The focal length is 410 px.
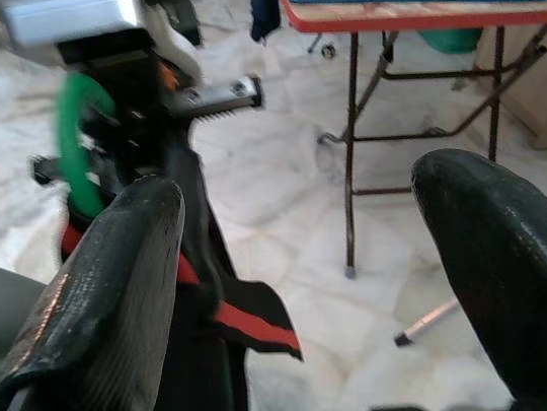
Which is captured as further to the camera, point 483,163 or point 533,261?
point 483,163

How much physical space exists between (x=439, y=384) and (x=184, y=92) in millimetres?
950

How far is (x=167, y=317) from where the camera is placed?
8.2cm

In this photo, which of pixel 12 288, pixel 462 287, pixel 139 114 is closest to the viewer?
pixel 462 287

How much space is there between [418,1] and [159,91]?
0.60 meters

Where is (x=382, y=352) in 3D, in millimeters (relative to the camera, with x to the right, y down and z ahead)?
(253, 342, 963)

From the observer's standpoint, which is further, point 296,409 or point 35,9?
point 296,409

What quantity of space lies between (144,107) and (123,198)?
10.4cm

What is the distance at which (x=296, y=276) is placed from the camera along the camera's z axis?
1112 millimetres

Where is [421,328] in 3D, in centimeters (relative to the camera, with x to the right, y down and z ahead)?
(33.7, 27.9, 94.2)

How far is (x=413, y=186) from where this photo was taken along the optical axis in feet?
0.35

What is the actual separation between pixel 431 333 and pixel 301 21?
0.78 m

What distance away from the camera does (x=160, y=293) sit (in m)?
0.07

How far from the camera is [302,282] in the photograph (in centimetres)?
109.6

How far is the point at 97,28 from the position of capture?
10.9cm

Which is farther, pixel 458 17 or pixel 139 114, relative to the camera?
pixel 458 17

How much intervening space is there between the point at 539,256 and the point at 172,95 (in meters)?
0.15

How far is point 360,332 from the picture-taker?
3.275 feet

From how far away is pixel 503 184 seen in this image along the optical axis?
76 mm

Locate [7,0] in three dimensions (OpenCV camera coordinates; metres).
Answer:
(-0.068, -0.052, 0.100)

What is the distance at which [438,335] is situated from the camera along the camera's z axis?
99.4cm

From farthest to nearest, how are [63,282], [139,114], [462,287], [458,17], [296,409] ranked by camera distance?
1. [296,409]
2. [458,17]
3. [139,114]
4. [462,287]
5. [63,282]

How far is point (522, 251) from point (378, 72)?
3.139 ft
